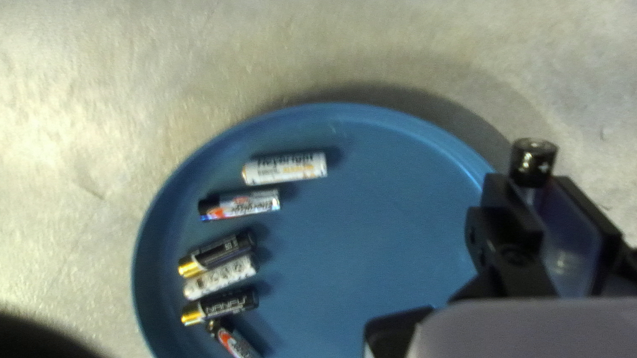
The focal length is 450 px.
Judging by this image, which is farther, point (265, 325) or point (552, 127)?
point (265, 325)

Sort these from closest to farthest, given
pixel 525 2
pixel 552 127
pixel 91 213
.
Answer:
1. pixel 525 2
2. pixel 552 127
3. pixel 91 213

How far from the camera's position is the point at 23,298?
0.309 meters

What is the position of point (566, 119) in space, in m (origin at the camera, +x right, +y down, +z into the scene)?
(0.149, -0.036, 0.261)

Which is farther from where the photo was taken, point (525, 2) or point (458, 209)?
point (458, 209)

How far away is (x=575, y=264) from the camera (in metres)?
0.116

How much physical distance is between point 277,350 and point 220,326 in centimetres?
4.9

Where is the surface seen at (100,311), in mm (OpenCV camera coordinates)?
(-150, 91, 313)

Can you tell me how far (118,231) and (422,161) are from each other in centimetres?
19.8

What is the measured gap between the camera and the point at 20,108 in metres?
0.261

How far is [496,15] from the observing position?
0.788 feet

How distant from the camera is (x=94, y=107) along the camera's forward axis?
26.1 cm

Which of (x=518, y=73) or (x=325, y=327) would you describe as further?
(x=325, y=327)

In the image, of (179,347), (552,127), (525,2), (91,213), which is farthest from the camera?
(179,347)

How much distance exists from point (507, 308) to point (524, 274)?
3.4 centimetres

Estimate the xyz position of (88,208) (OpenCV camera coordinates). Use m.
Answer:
(-0.143, 0.018, 0.284)

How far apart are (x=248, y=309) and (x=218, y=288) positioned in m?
0.025

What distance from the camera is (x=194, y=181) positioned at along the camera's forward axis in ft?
0.873

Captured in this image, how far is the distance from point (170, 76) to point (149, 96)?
1.8 cm

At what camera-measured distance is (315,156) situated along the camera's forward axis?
25.7cm

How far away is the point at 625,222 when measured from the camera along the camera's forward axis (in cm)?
28.5

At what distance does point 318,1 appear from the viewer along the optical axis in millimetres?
239

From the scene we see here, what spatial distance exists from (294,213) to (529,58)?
166mm
